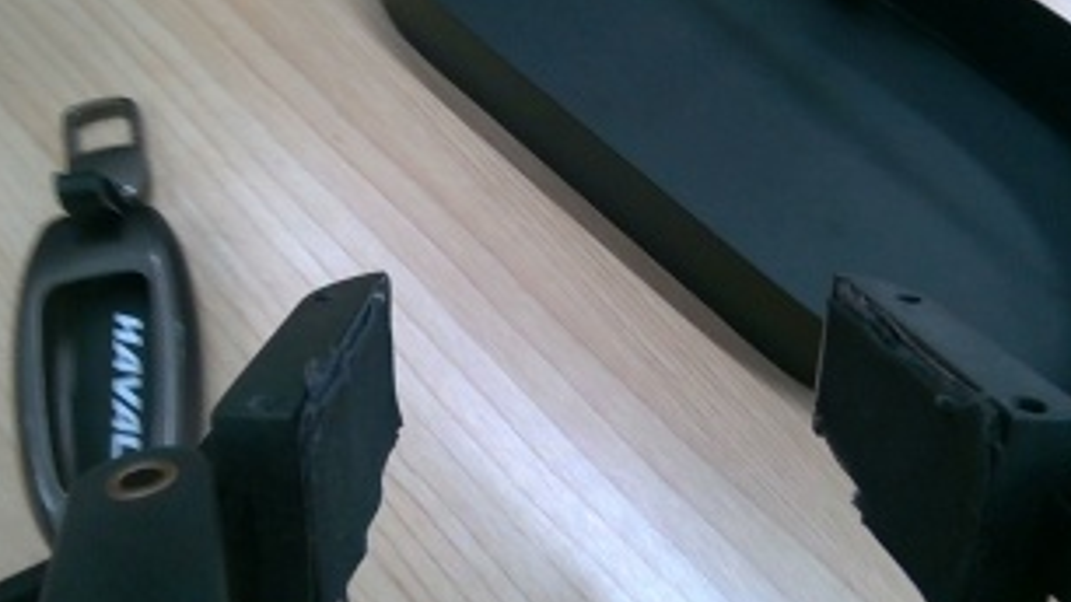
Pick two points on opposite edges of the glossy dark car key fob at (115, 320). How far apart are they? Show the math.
Actual span: about 4.0 cm
Endpoints: (19, 320), (194, 320)
Span in pixels = 194 - 19 = 175 px
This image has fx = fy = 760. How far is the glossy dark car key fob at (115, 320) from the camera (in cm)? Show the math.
Distance = focal length * actual span / span in pixels = 760 * 4.0 / 175 = 17.4 cm
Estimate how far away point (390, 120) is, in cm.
24.0
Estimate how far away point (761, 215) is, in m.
0.24
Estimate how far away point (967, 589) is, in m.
0.07
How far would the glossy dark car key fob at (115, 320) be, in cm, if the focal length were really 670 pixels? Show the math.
Distance = focal length * actual span / span in pixels = 670 * 4.0 / 175 = 15.3 cm
